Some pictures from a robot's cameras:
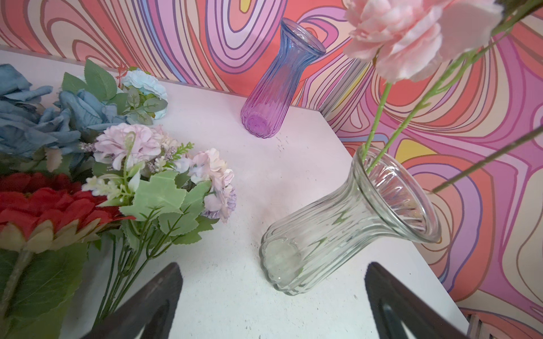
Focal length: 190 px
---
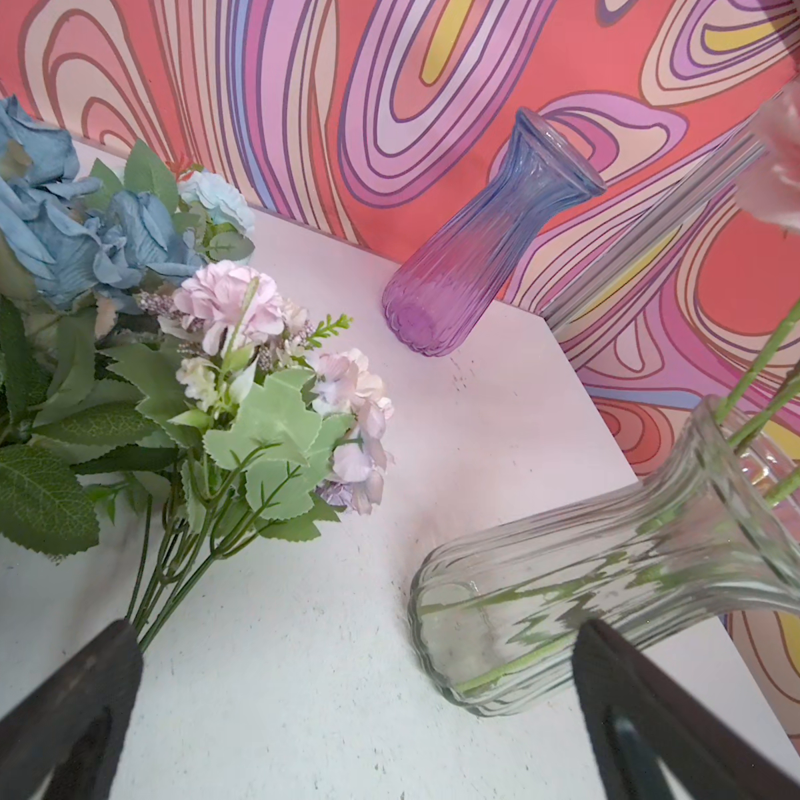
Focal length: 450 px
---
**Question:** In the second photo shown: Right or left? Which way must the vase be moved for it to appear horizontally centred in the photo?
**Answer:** Left.

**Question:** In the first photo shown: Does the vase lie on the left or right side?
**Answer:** Right.

